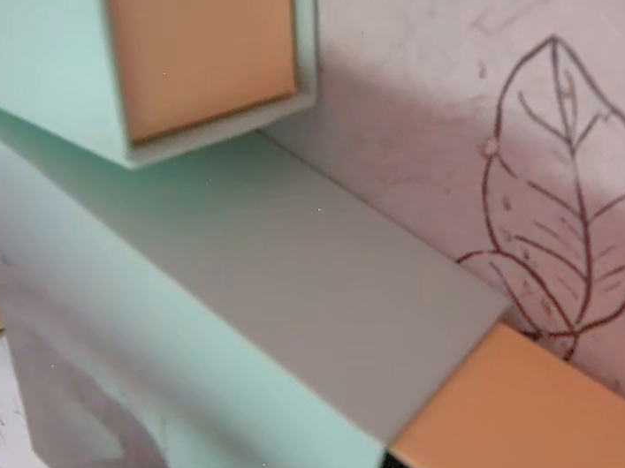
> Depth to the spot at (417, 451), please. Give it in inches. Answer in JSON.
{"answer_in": 2.9}
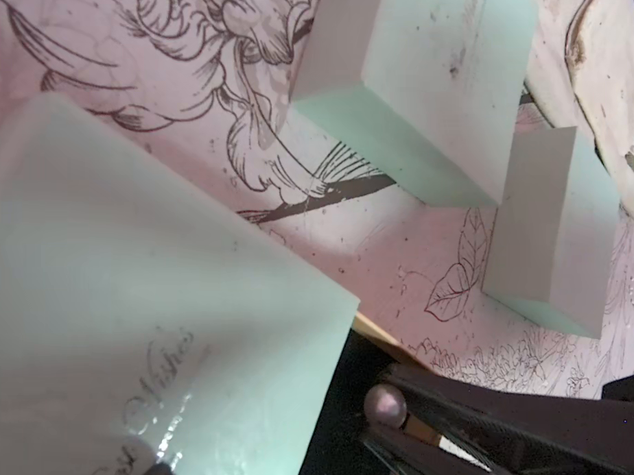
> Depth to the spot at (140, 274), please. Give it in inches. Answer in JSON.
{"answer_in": 3.6}
